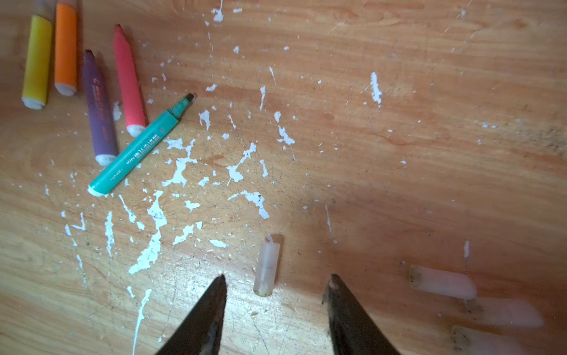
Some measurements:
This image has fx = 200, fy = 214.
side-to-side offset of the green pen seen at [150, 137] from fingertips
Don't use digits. left eleven centimetres
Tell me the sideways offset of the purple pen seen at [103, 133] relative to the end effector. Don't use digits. left sixteen centimetres
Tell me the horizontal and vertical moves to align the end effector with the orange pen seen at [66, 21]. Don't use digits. left twenty-three centimetres / up thirteen centimetres
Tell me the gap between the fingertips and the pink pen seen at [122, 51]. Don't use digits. twenty-five centimetres
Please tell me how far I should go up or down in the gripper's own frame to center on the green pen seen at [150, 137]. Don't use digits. up three centimetres
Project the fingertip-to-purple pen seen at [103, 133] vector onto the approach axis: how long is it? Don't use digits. twelve centimetres
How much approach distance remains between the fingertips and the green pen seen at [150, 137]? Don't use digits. twelve centimetres
